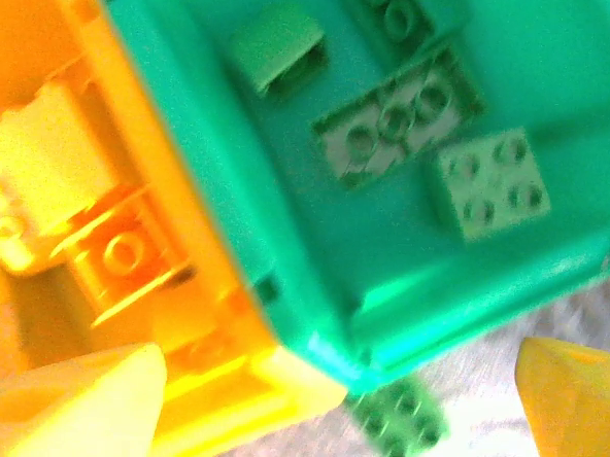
Between the green bin at column 575, row 56 and the orange bin at column 39, row 25, the object the gripper's fingertips would have to travel farther to reach is the orange bin.
To come in line with the gripper, the orange lego at column 122, row 256 has to travel across the image to the right.
The vertical direction in the picture that takes the orange lego at column 122, row 256 to the green bin at column 575, row 56 is up.
